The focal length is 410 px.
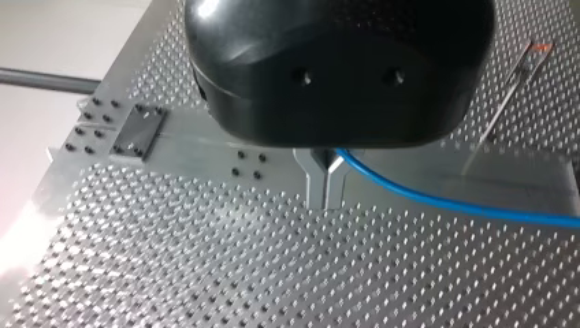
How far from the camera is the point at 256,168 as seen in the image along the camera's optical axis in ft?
1.859

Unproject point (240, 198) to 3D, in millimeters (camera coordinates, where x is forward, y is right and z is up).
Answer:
(541, -71, -29)

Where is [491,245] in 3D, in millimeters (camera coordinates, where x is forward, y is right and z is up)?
(502, 237, -82)

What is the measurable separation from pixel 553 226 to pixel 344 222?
0.843 ft

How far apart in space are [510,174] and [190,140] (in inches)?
17.44

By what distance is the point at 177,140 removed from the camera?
0.596 m

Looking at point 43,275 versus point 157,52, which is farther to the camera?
point 157,52

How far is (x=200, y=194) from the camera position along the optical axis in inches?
21.45

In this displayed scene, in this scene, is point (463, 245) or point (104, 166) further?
point (104, 166)

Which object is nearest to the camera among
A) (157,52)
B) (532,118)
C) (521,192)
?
(521,192)

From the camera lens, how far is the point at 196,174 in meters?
0.563

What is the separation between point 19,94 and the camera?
692 millimetres

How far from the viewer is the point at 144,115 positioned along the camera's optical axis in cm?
61.7

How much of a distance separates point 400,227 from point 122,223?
34.6 centimetres

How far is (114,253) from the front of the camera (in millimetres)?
500

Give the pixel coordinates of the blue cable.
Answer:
[438,200]

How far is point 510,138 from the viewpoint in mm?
593

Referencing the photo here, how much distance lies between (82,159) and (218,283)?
270mm
